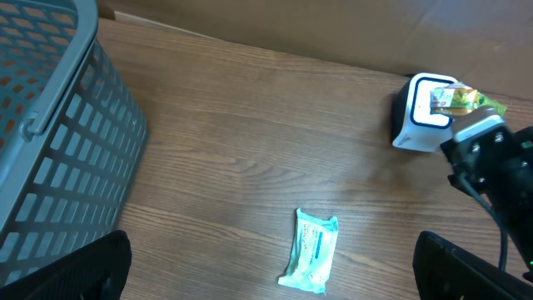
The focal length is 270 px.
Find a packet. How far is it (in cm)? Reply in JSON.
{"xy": [306, 276], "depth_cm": 43.0}
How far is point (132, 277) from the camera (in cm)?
45.3
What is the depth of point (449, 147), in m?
0.28
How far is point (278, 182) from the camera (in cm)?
50.2
